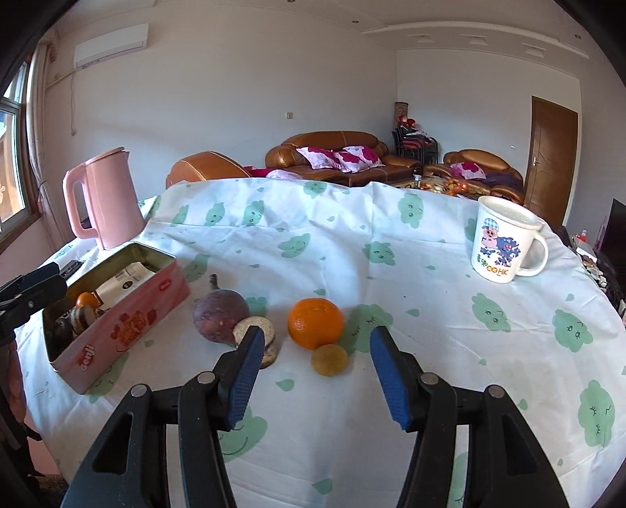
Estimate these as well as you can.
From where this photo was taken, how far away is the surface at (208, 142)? 2.12 m
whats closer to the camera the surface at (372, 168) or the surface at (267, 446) the surface at (267, 446)
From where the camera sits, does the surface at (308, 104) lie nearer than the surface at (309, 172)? no
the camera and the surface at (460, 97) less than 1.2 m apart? no
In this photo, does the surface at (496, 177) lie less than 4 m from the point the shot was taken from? yes
